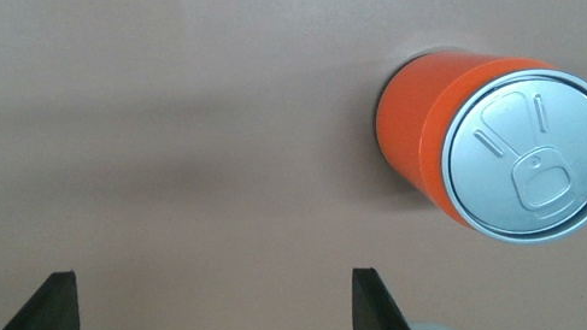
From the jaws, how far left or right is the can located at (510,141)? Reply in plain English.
The left/right gap between the gripper fingers and the can located at (510,141) measures 25.2 centimetres to the right.
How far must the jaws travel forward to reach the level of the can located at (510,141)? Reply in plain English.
The gripper's remaining advance to be level with the can located at (510,141) is 25.5 centimetres.
